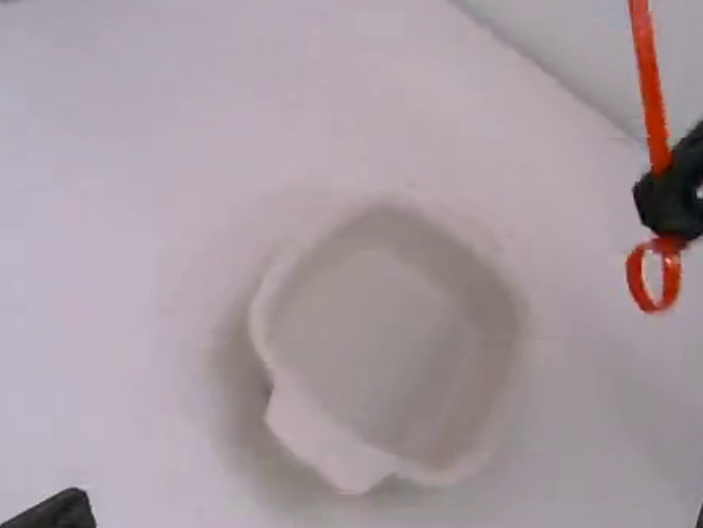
**Question:** Less than 700 mm from the camera: is that where the bowl at (390, 345) is?
a. Yes b. No
**Answer:** a. Yes

**Question:** Of the spot at pixel (384, 103) and the spot at pixel (225, 92), which is a longer way from the camera?
a. the spot at pixel (384, 103) b. the spot at pixel (225, 92)
**Answer:** a. the spot at pixel (384, 103)

**Question:** Estimate the real-world distance between the spot at pixel (384, 103) and the spot at pixel (620, 383).
a. 167 mm b. 319 mm
**Answer:** b. 319 mm

**Question:** What's the distance to the spot at pixel (360, 169) from the camera position?
a. 487 mm b. 239 mm
**Answer:** a. 487 mm

